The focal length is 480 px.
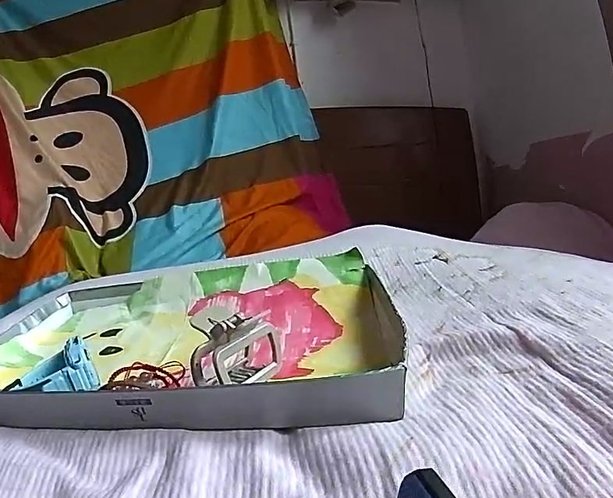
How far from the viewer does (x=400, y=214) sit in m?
1.742

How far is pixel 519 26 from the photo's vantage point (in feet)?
4.466

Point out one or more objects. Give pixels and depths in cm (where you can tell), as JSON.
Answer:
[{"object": "red string bracelet", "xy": [145, 374]}, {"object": "blue hair clip", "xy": [63, 374], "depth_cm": 28.7}, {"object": "silver metal clip", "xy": [235, 352]}]

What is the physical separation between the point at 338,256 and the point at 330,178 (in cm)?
119.0

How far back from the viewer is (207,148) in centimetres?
151.4

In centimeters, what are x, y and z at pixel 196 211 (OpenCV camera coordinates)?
(-32.7, -11.6, 141.8)

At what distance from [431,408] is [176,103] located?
59.67 inches

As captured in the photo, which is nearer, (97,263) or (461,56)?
(97,263)

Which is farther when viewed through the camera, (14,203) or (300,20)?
(300,20)

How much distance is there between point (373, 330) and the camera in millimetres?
391

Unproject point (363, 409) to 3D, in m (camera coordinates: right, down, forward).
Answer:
(0.034, 0.088, 0.260)

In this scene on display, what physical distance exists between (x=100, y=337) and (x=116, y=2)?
5.202 feet

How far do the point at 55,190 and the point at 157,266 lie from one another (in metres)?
0.430

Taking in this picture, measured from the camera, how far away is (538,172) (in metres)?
1.408

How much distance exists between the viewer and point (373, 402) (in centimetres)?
25.9

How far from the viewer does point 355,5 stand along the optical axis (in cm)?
163.5

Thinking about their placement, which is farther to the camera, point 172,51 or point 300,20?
point 300,20

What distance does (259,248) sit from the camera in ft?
4.324
